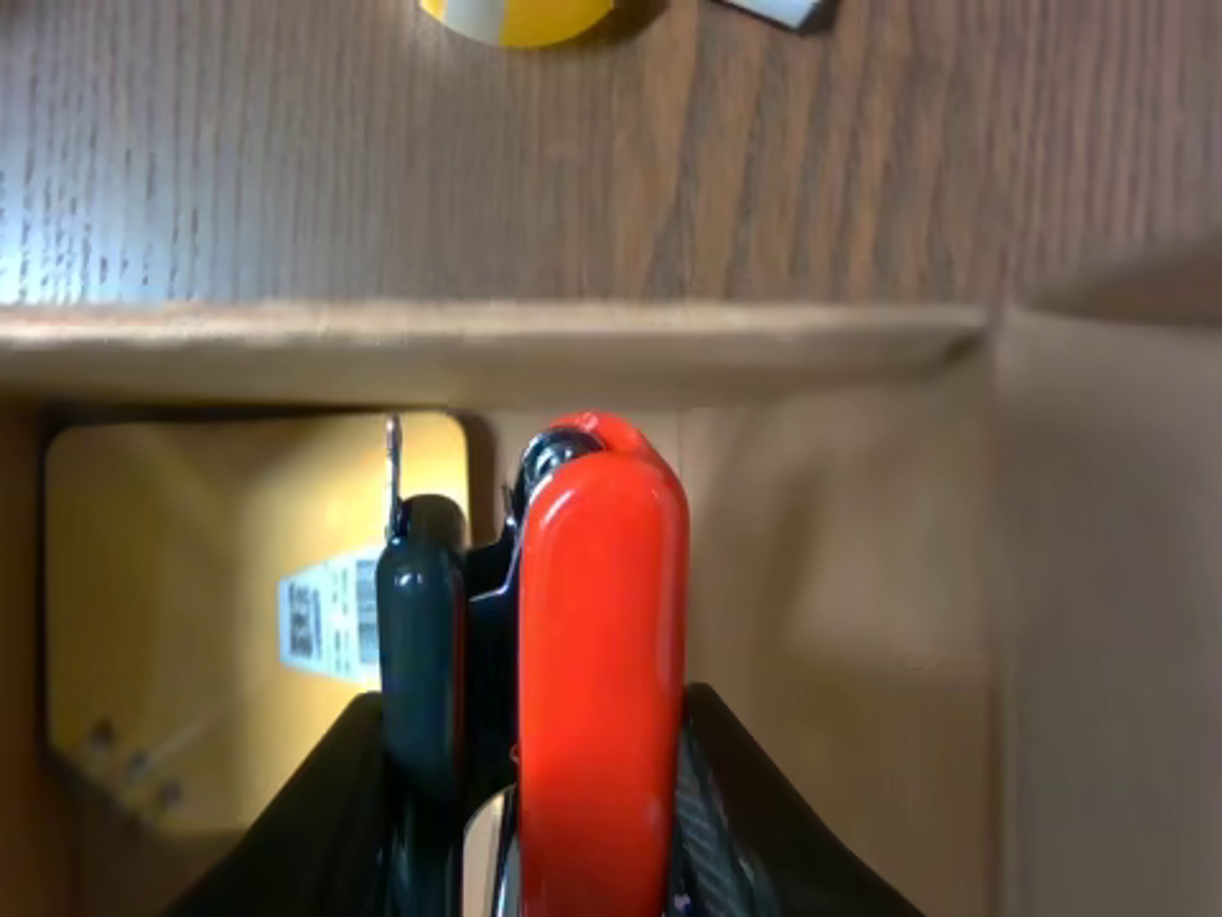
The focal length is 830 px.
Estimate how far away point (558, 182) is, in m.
0.179
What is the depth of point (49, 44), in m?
0.166
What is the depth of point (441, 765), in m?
0.077
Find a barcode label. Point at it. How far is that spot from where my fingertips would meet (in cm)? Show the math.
Where the fingertips would meet: at (520, 758), depth ~ 9.5 cm
Barcode label: at (329, 594), depth ~ 15.8 cm
Ahead = object depth - fingertip depth = 15.8 - 9.5 = 6.3 cm
Right of the fingertips ~ -3.7 cm
Down from the fingertips ~ -0.8 cm
Straight-line distance = sqrt(ahead**2 + right**2 + down**2) = sqrt(6.3**2 + (-3.7)**2 + (-0.8)**2) = 7.3 cm
